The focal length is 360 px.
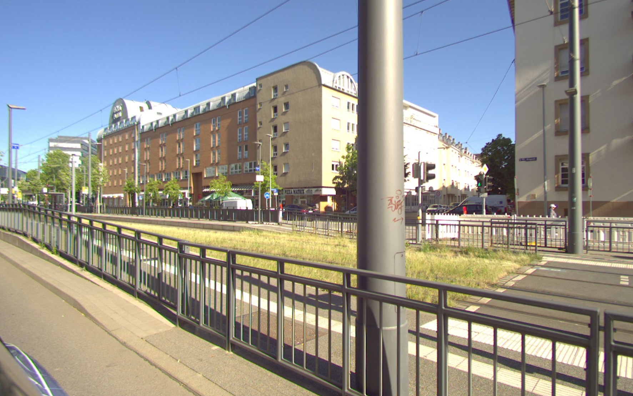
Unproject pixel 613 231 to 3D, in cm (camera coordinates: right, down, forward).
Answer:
(987, 109, 1173)

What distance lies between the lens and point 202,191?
2637 inches

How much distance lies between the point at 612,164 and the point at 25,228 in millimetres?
25899

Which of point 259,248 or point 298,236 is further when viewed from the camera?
point 298,236

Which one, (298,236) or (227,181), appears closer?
(298,236)

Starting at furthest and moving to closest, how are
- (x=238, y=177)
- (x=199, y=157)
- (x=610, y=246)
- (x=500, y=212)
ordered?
(x=199, y=157)
(x=238, y=177)
(x=500, y=212)
(x=610, y=246)

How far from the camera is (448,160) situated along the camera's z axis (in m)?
73.8

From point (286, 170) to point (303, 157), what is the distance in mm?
3692

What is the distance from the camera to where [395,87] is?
239 centimetres

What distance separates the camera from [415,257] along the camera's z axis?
31.6 feet

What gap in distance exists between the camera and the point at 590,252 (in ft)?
34.5

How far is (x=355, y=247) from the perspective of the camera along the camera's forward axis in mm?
12055

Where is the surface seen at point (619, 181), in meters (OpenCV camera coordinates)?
(16.10, -0.83, 18.71)

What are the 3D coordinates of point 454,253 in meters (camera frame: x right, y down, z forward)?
(4.22, 1.65, 10.83)

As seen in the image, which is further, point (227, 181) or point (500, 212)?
point (227, 181)

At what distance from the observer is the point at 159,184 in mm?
66526

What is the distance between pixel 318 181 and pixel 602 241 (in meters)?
33.9

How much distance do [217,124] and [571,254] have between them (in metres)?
58.4

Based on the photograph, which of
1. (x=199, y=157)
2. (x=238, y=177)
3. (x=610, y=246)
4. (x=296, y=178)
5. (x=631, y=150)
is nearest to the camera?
(x=610, y=246)

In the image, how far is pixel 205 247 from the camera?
12.1 meters

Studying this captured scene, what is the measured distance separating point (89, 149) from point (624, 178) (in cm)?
5071

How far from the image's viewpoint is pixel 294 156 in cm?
4718

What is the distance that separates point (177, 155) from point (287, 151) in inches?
1296
